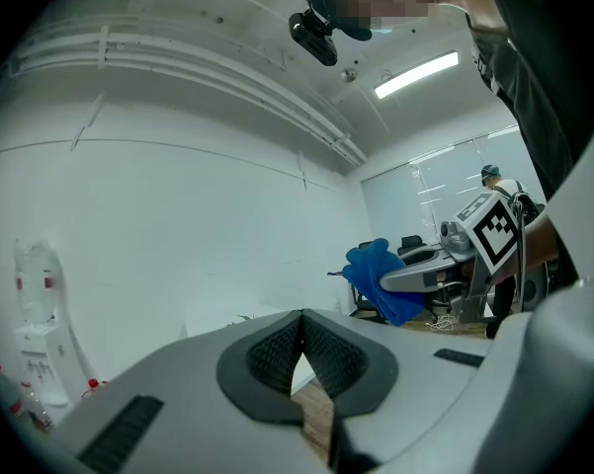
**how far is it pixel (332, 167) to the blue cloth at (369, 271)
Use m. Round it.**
2.94

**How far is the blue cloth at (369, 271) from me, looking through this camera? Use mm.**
200

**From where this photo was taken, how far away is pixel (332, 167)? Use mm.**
2714

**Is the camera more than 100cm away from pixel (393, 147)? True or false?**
true

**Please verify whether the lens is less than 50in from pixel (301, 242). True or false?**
false

